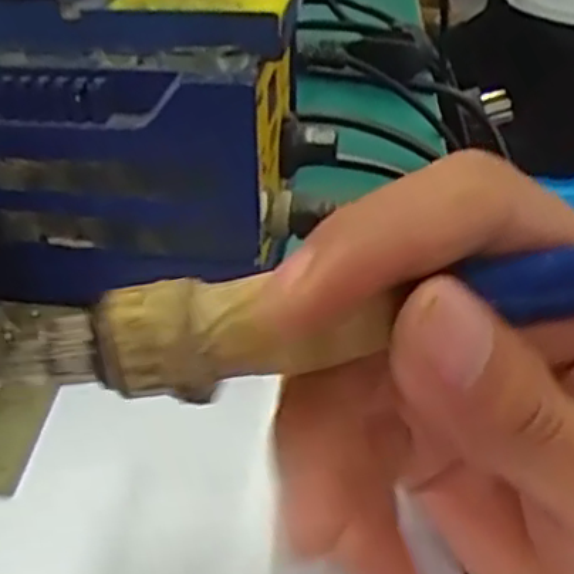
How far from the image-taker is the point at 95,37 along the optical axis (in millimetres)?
258

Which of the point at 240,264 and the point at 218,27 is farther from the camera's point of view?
the point at 240,264

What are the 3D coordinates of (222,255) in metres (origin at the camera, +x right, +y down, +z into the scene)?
(-0.022, -0.011, 0.278)

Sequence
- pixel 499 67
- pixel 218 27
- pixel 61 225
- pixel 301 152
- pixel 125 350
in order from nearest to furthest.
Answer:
pixel 125 350, pixel 218 27, pixel 61 225, pixel 301 152, pixel 499 67

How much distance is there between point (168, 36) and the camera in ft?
0.840

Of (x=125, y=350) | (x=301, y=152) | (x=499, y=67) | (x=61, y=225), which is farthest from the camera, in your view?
(x=499, y=67)

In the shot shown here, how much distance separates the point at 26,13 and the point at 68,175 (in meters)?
0.050

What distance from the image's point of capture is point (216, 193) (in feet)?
0.880

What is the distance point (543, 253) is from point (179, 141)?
13.5 centimetres

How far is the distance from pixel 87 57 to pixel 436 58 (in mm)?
308

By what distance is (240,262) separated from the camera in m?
0.278

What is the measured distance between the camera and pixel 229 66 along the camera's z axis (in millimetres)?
254

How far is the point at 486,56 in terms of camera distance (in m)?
0.892

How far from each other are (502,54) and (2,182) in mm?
716

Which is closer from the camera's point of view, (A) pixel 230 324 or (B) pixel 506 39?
(A) pixel 230 324

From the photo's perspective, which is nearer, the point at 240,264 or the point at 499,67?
the point at 240,264

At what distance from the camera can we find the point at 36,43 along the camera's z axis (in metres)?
0.262

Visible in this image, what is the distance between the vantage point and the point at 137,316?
147 millimetres

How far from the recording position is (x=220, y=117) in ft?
0.831

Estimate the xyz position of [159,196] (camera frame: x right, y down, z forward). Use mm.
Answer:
(-41, -29, 270)

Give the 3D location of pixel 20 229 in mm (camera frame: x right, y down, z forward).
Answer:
(-91, -20, 282)

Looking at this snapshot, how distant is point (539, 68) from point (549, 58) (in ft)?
0.063

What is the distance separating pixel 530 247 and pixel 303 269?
0.048m
